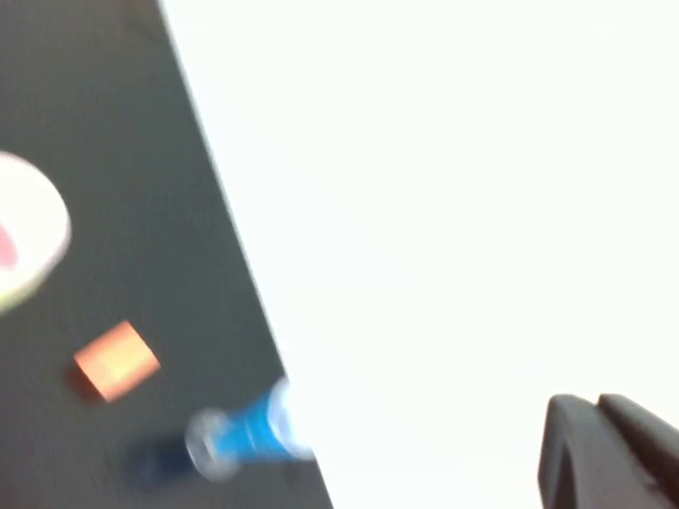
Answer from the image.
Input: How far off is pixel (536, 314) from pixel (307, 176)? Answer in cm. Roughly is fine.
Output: Roughly 26 centimeters.
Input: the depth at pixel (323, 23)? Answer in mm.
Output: Roughly 601 millimeters.
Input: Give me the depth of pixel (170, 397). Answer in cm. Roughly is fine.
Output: Roughly 56 centimeters.
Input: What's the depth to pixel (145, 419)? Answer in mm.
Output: Roughly 536 millimeters.
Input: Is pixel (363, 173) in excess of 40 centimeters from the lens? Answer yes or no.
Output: Yes.
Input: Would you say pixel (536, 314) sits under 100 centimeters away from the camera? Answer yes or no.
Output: Yes.
